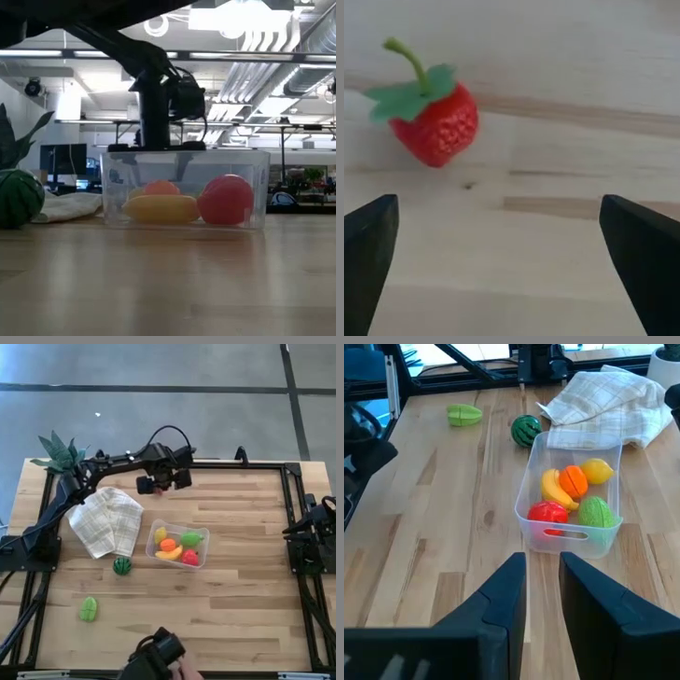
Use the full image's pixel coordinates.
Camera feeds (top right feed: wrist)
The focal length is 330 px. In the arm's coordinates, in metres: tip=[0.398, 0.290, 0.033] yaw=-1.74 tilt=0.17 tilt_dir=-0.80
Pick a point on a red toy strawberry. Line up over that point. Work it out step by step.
Red toy strawberry: pixel (437, 125)
Going straight down, the gripper lands at: (489, 176)
Gap right in the image ≈ -0.023 m
Gap up in the image ≈ 0.027 m
Image right, in the arm's axes = (cos(yaw), sin(yaw)) = (cos(-1.74), sin(-1.74)) = (-0.168, -0.986)
Image up, in the arm's axes = (-sin(yaw), cos(yaw)) = (0.986, -0.168)
Move = gap right × image right + gap up × image up = -0.023 × (-0.168, -0.986) + 0.027 × (0.986, -0.168) = (0.030, 0.018) m
New position = tip + move = (0.398, 0.290) + (0.030, 0.018) = (0.428, 0.308) m
Length of the move = √(0.030² + 0.018²) = 0.035 m
Lined up already (within 0.02 m)? 0.035 ≥ 0.02, so no
